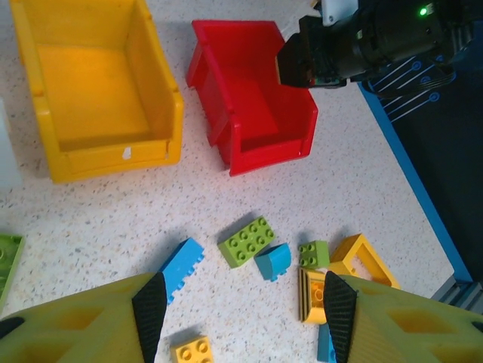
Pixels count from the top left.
**Question:** The blue lego at (x=326, y=352) would fall on which page of a book spread, right or left, if the image is printed mirrored?
**Answer:** left

**Question:** Suppose the small blue plastic brick at (x=186, y=255) leans over sideways onto the blue lego at (x=326, y=352). Which side of the small blue plastic brick at (x=186, y=255) should be propped, left or right, camera's view?
**Answer:** right

**Question:** If the gripper moved left, as seen from its wrist camera, would that carry it toward the small blue plastic brick at (x=186, y=255)?
**Answer:** yes

**Question:** Does the yellow bin at (x=106, y=96) fall inside the right half of the frame?
**Answer:** no

